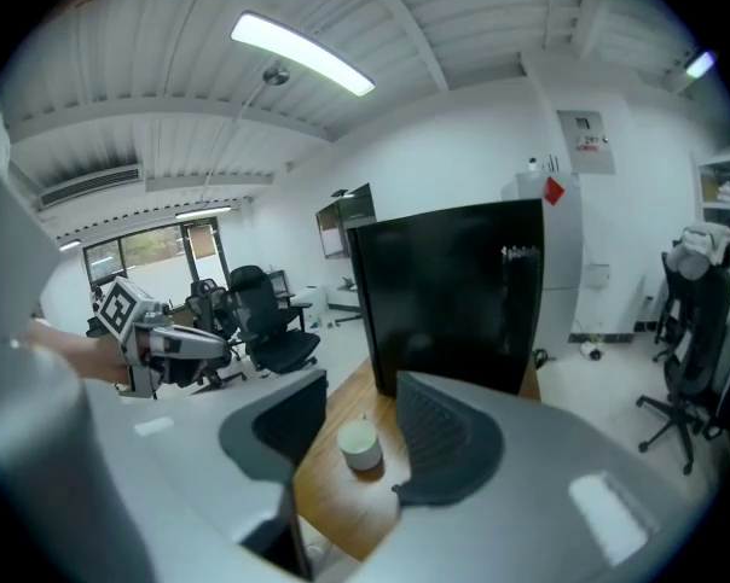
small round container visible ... 1
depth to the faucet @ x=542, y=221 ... No faucet in this image
